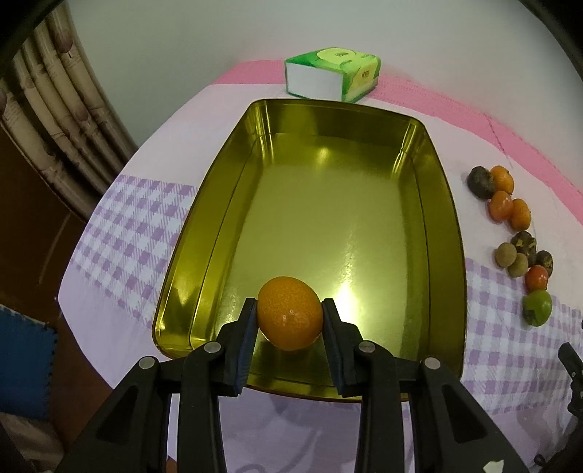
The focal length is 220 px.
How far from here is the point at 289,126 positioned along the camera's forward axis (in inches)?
8.51

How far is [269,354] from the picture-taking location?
0.448 ft

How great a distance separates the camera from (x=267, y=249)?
0.171 m

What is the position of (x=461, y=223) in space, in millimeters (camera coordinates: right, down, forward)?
(168, -24, 172)

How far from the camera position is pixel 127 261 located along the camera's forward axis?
17.6 cm

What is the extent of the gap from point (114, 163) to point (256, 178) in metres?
0.944

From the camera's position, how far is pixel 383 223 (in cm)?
17.5

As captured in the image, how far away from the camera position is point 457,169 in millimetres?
203

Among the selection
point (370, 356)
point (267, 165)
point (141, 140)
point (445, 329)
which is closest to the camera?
point (370, 356)

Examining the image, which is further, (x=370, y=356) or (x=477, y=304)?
(x=477, y=304)

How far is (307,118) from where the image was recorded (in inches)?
8.02

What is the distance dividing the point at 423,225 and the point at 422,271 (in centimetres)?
4.4

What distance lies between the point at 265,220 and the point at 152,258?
108mm

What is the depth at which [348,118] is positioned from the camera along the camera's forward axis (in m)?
0.194

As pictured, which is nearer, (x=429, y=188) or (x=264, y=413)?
(x=264, y=413)

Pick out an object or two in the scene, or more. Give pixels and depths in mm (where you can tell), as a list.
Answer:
- bamboo-patterned curtain (62, 109)
- green tissue pack (332, 74): 214 mm
- gold tin tray (233, 189): 192 mm
- orange (290, 313): 103 mm

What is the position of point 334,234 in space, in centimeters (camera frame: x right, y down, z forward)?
(3.5, -1.0, 17.3)

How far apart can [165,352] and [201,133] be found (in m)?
0.260
